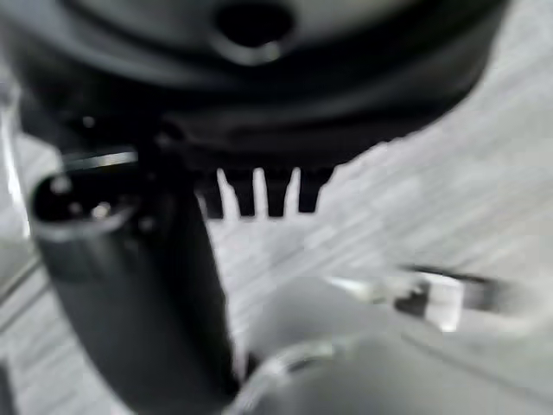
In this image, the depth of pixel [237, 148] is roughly 68 mm.
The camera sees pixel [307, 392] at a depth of 81 mm.
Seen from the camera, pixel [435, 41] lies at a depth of 47 mm.
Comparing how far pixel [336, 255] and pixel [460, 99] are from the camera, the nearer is pixel [460, 99].
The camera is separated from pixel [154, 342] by 81 mm.
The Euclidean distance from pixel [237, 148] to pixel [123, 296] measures 50 mm.
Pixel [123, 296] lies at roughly 71 mm from the camera.
